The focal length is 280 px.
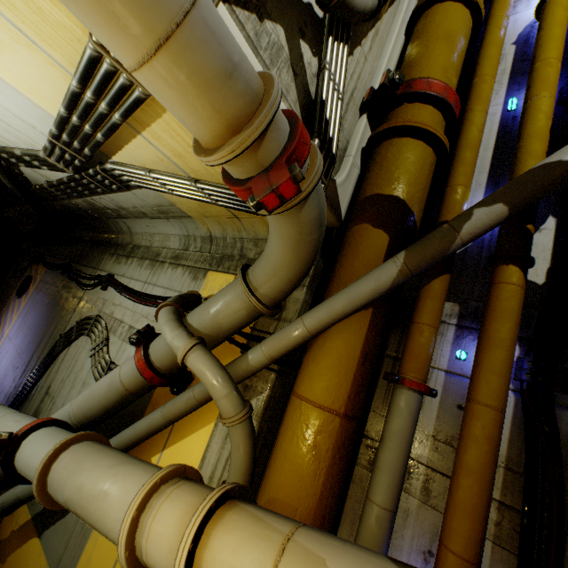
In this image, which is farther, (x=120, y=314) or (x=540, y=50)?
(x=120, y=314)

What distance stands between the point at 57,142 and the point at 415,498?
523cm

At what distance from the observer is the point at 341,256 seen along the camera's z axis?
119 inches

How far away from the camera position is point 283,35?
241 cm

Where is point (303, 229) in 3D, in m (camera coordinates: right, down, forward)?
(0.15, -0.43, 2.25)

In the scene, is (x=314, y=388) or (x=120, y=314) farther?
(x=120, y=314)

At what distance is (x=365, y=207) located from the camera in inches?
120

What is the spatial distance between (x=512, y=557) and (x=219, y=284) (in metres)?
3.92

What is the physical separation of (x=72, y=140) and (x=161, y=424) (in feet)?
11.1

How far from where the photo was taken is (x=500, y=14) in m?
3.46

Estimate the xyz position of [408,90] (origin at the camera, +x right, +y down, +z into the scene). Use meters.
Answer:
(1.41, -2.18, 3.21)

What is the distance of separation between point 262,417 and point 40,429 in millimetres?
2513

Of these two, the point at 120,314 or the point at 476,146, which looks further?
the point at 120,314

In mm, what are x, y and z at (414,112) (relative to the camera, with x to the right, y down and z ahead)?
(1476, -1936, 3201)

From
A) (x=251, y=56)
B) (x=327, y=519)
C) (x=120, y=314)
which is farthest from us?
(x=120, y=314)

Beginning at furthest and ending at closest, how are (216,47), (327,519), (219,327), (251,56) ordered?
(219,327) > (327,519) > (251,56) > (216,47)

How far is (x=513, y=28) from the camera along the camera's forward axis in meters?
3.77

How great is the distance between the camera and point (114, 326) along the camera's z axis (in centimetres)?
542

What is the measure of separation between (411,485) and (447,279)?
6.10ft

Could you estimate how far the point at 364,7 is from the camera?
2.65m

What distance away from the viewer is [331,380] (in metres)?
2.51

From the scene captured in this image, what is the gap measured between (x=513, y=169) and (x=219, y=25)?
2849 mm

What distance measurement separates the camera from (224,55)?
4.37ft
